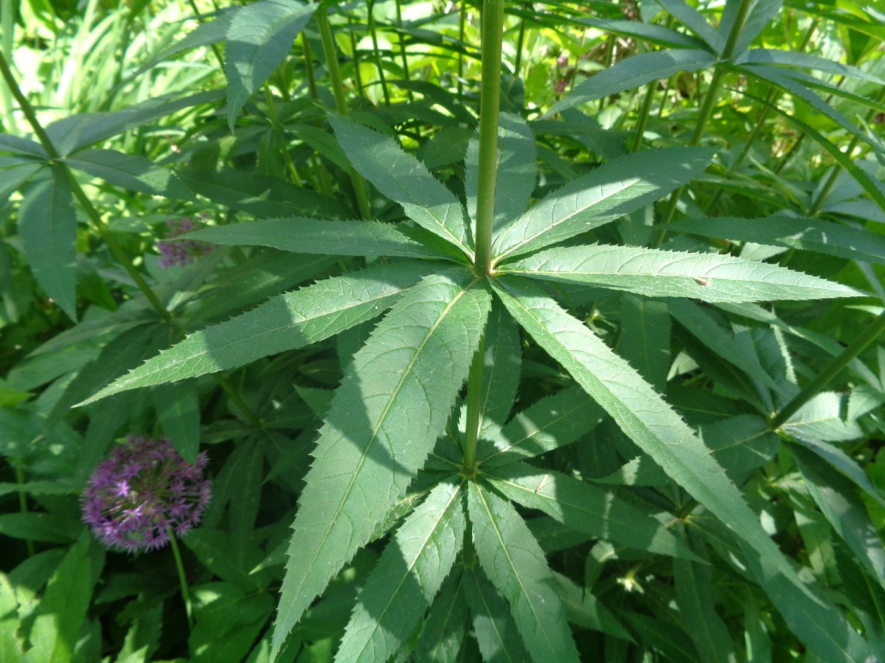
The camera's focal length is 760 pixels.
the thin stem near x=340, y=101 depth ... 15.2 in.
farther target (the spot at pixel x=836, y=316, the leaf midrib near x=373, y=435) ... The spot at pixel x=836, y=316.
the lance-shaped leaf near x=675, y=273 z distance from camera ... 10.1 in.
